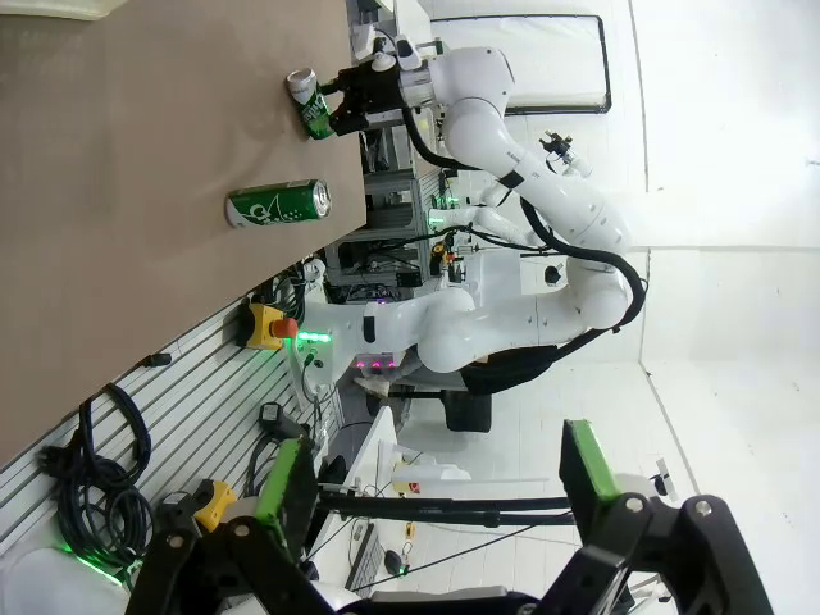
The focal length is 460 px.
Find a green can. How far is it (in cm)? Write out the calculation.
Location: (295, 201)
Edge pixels: (275, 185), (280, 222)
Size in the image = √((280 − 275)² + (222 − 185)²) = 37 px
Real size ≈ 4.7 cm
Depth = focal length × real size / size in the image = 460 × 4.7 / 37 = 58.4 cm
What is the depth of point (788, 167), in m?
3.318
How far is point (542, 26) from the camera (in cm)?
353.9
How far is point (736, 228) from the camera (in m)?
3.689
